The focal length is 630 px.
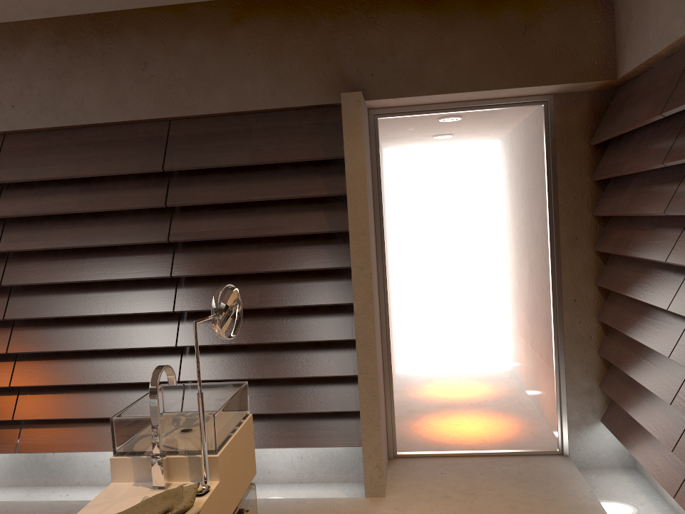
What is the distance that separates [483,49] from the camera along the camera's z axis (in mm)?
3210

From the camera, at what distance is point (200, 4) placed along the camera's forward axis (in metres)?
3.35

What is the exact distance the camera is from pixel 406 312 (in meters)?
3.61

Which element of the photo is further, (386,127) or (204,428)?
(386,127)

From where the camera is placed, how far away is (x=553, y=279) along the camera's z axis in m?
3.51

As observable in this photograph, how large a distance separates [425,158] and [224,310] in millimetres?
1888

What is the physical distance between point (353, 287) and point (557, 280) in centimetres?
119

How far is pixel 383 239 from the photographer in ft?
11.8

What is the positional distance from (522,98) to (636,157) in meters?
0.83

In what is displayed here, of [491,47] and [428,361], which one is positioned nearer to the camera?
[491,47]

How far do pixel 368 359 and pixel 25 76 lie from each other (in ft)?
7.98

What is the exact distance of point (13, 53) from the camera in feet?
11.4

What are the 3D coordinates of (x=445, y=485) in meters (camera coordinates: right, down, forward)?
(0.53, 1.17, 3.25)

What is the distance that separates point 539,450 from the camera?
3583mm

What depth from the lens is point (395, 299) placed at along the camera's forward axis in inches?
142

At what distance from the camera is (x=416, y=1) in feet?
10.6

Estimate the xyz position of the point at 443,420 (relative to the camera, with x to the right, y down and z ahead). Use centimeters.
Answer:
(58, 94, 363)

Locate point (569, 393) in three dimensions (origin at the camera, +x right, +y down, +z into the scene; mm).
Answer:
(1260, 759, 3516)

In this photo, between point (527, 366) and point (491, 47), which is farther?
point (527, 366)

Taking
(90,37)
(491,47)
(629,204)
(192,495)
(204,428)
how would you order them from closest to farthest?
(192,495)
(204,428)
(629,204)
(491,47)
(90,37)

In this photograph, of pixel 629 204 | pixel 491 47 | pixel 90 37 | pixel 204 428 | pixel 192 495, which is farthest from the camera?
pixel 90 37

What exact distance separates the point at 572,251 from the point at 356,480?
1739 millimetres

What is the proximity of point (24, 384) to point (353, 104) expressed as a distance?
2.37m
